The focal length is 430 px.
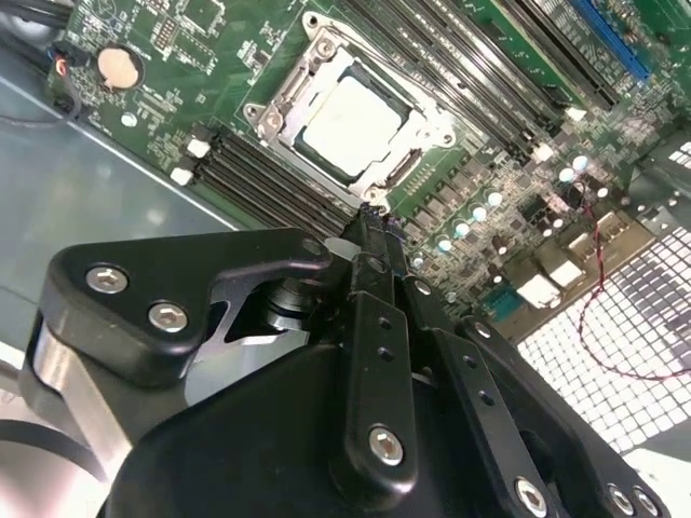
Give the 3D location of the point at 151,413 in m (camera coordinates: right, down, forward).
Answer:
(-0.029, 0.024, 0.065)

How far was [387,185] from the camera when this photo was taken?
25.2 centimetres

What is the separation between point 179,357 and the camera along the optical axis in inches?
2.62

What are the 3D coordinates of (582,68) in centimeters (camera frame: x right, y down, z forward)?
(11.8, -9.3, 21.0)

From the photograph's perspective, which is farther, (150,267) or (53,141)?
(53,141)

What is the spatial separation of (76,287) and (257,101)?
0.187 metres

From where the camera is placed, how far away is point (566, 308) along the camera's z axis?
0.257 meters

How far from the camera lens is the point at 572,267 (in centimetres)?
25.1

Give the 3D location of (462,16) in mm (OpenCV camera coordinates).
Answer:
(57, -116, 204)

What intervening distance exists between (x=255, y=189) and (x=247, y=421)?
206 mm

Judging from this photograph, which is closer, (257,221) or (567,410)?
(567,410)

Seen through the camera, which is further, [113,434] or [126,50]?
[126,50]

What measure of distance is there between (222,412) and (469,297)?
0.258 m

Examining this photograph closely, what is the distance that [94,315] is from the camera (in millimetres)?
64

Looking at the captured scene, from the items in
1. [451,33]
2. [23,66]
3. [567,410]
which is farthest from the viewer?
[23,66]

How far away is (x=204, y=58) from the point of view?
0.219m

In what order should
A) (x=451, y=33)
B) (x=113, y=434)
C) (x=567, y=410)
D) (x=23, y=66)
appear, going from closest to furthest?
(x=113, y=434)
(x=567, y=410)
(x=451, y=33)
(x=23, y=66)

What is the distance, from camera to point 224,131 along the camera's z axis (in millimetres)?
232

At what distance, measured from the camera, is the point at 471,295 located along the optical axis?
11.70 inches

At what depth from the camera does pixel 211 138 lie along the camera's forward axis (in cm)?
22.8

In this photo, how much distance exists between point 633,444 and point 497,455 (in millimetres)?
164

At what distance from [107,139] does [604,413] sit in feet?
0.979

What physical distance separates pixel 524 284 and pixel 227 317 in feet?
0.696
